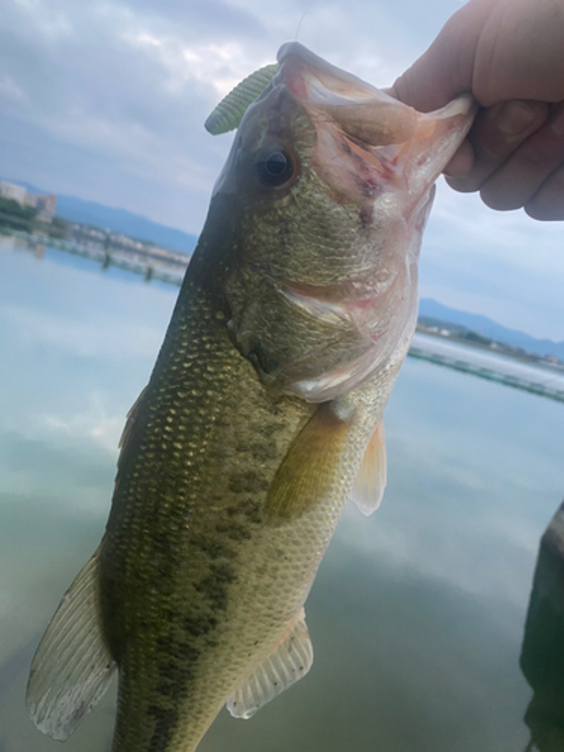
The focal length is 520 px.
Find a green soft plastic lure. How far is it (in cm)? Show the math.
Position in the image: (239, 101)
Endpoints: (209, 131), (275, 63)
Apparent size = sqrt((275 - 209)**2 + (131 - 63)**2) = 95 px
Real size ~ 3.2 cm
Distance from the camera = focal length * real size / apparent size = 520 * 3.2 / 95 = 17.5 cm
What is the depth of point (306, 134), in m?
0.15
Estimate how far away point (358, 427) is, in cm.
17.2
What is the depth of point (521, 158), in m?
0.19
